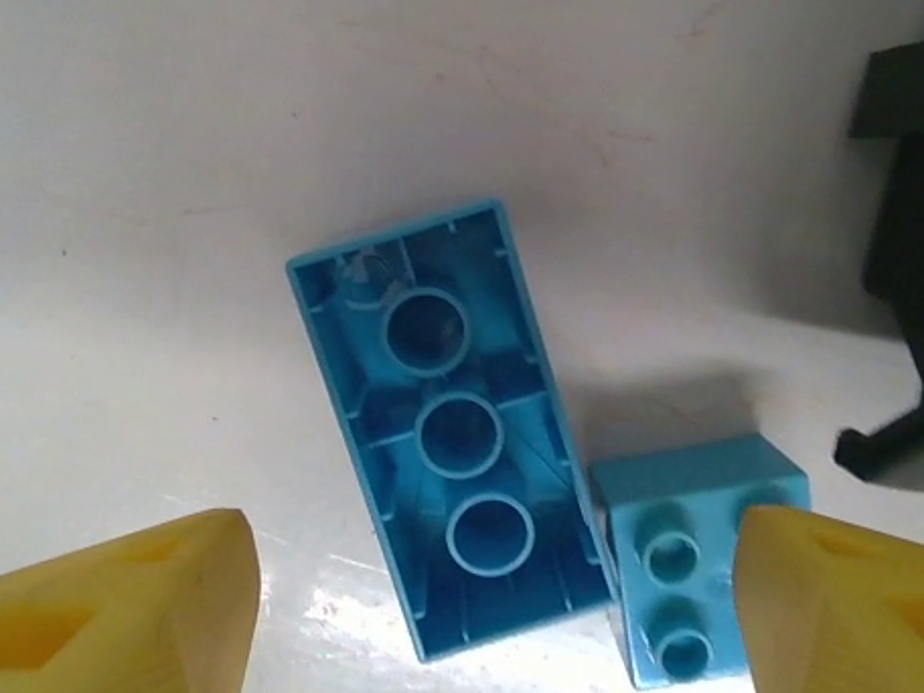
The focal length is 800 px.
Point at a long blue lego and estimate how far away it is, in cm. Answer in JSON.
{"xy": [450, 509], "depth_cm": 11.7}
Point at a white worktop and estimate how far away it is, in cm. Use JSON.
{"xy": [238, 73], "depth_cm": 13.0}
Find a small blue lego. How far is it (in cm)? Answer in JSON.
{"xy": [694, 584], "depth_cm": 12.2}
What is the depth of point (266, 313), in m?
0.135
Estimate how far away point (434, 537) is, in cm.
12.4
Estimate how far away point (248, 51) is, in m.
0.130
